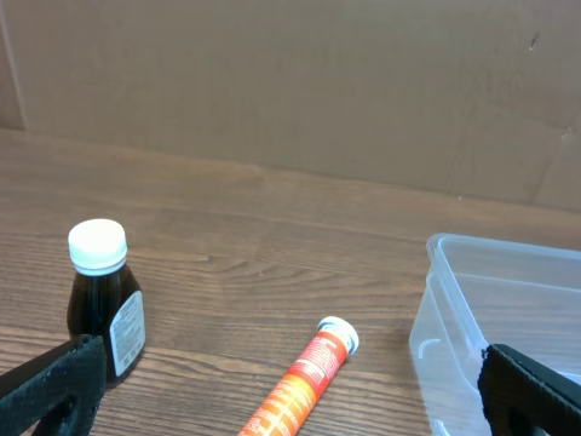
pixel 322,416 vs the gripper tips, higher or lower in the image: lower
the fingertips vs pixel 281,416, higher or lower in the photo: higher
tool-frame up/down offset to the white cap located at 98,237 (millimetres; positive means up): -32
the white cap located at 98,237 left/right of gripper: left
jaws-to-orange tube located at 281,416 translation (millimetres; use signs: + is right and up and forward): (-6, -130, +83)
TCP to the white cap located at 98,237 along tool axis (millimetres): 118
